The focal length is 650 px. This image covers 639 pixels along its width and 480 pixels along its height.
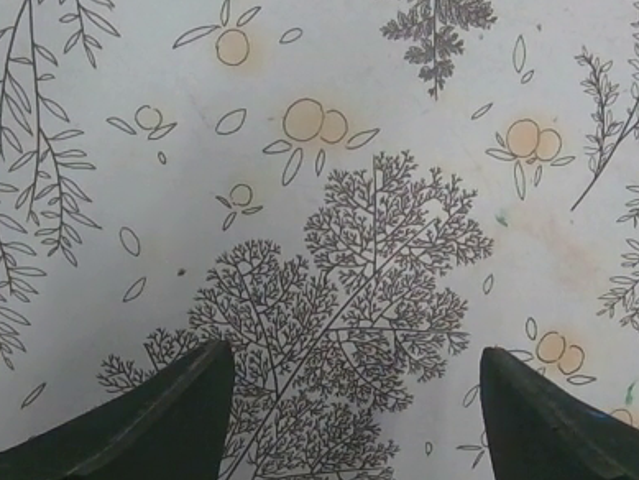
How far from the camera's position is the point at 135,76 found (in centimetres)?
15.8

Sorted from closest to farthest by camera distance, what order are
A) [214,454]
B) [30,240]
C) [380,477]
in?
[214,454]
[30,240]
[380,477]

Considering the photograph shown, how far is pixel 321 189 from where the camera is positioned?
6.61 inches

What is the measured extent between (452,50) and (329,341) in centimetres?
8.3

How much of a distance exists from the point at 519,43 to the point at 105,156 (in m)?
0.11

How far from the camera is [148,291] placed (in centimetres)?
16.5

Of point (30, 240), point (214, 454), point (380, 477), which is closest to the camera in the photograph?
point (214, 454)

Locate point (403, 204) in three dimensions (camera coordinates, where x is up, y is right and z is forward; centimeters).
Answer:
(0.9, 2.2, 17.1)

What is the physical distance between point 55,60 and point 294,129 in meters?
0.06

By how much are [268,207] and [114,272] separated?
0.136 ft

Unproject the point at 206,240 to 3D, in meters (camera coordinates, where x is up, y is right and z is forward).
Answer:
(0.000, -0.028, 0.165)

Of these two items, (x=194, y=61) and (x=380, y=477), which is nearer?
(x=194, y=61)

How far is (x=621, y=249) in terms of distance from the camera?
0.18 meters

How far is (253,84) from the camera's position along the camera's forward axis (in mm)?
162

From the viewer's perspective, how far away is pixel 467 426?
0.18 meters

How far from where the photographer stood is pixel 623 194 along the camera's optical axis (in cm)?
18.0

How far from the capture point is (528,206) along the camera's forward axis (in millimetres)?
177

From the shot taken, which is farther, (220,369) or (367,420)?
(367,420)

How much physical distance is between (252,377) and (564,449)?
0.10 m

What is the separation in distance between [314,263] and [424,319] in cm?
3.5

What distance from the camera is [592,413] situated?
9.7 cm

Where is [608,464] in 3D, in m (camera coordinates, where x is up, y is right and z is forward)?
(-0.028, 0.036, 0.076)

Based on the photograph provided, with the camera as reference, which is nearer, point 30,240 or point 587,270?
point 30,240
